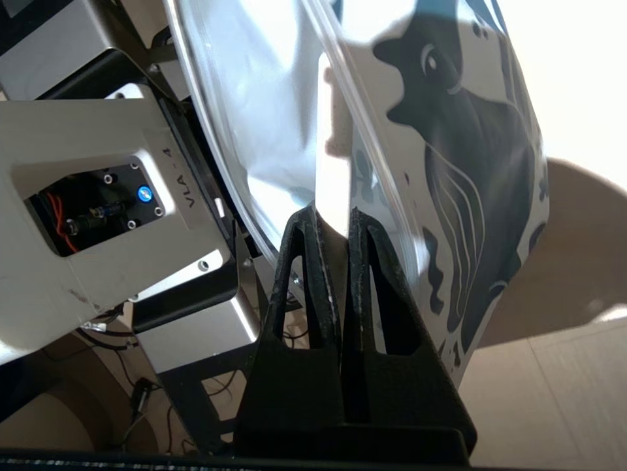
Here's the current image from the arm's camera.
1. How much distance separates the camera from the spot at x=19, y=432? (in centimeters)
123.7
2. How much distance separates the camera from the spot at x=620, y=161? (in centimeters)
18.3
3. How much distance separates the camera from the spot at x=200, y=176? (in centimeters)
42.1
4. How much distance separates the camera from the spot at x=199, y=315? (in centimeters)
42.8
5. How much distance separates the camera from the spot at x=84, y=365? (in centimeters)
145.0
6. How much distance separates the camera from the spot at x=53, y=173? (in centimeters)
27.3
